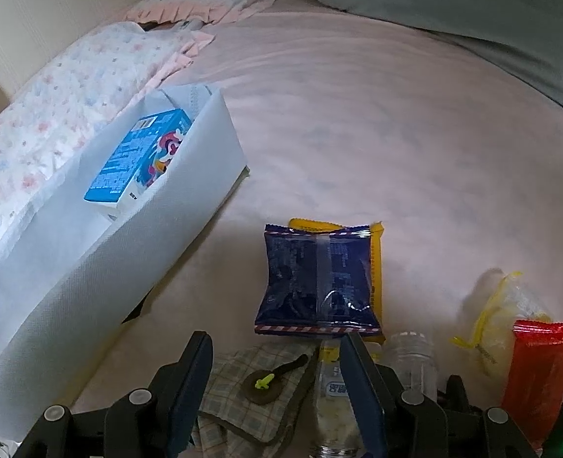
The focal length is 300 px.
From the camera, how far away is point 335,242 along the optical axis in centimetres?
22.2

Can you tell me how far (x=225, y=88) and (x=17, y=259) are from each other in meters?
0.360

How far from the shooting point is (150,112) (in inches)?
10.90

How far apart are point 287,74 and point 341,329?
37.6 cm

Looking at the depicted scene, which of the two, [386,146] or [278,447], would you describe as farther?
[386,146]

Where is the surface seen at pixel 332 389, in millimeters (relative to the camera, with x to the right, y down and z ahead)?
(32, 97, 163)

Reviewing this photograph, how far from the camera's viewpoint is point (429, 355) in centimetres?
16.7

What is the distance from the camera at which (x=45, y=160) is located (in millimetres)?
337

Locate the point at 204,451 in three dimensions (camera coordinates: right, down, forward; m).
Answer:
(-0.046, 0.131, 0.140)

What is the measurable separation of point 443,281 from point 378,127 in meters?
0.192

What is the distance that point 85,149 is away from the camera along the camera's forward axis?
23.9 centimetres

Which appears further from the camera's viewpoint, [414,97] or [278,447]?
[414,97]

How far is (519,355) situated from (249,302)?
0.681 ft

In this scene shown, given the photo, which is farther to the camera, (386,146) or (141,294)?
(386,146)

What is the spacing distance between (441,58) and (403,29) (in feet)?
0.437

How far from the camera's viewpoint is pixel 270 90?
395mm

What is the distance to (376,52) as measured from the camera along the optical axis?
431 millimetres

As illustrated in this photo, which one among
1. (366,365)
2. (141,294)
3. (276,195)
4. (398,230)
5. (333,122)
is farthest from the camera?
(333,122)

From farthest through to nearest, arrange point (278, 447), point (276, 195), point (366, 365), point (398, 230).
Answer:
point (276, 195), point (398, 230), point (278, 447), point (366, 365)

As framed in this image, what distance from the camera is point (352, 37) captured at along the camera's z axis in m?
0.471

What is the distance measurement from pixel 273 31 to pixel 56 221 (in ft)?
1.748

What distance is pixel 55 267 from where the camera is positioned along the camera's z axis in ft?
0.801

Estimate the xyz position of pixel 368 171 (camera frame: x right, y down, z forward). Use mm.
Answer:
(88, -60, 294)
